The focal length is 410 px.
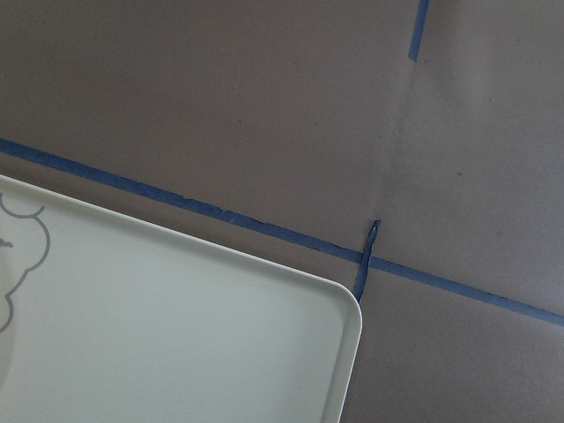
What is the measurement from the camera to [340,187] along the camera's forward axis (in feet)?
1.21

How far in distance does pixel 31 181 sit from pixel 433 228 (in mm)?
343

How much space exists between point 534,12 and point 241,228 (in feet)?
1.37

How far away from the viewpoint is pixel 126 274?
1.016ft

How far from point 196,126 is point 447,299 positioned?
0.909 ft

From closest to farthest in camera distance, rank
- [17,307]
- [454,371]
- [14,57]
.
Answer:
[17,307] < [14,57] < [454,371]

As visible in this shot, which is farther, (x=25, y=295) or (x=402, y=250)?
(x=402, y=250)

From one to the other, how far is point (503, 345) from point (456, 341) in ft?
0.18

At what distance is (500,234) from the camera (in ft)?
1.35

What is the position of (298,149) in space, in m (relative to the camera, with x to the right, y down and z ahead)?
(0.014, -0.057, 0.363)

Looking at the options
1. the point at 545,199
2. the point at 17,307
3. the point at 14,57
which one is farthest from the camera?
the point at 545,199

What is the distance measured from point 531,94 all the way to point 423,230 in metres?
0.21

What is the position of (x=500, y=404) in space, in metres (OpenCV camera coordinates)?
(0.206, 0.181, 0.387)

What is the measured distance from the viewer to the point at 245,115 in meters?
0.35

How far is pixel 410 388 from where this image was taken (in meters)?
0.36

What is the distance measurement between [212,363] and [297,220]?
0.440ft

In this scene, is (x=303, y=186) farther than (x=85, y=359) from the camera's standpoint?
Yes

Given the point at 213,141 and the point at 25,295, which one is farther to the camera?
the point at 213,141

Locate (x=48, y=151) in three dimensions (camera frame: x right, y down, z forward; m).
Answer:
(-0.175, -0.047, 0.307)

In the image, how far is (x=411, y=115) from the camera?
0.40m

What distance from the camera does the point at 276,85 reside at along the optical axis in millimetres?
365

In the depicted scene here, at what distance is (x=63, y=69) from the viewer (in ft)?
1.04

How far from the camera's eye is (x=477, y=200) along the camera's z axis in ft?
1.34
